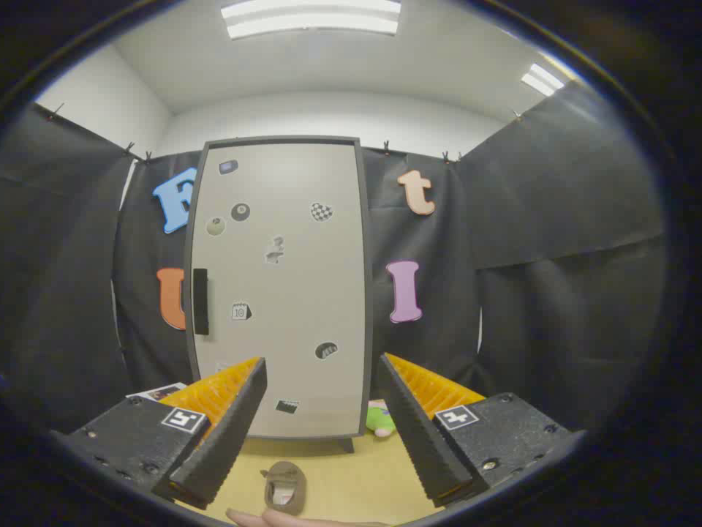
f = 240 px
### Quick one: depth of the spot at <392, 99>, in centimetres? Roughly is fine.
It's about 155 cm away.

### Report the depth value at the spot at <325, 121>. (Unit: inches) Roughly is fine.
About 58 in.

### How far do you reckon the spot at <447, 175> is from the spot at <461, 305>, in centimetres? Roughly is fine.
I get 78 cm.

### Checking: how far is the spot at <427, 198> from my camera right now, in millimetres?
Approximately 1211 mm.

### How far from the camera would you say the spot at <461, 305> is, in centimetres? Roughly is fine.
Its depth is about 107 cm.

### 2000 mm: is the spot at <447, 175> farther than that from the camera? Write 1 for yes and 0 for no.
0

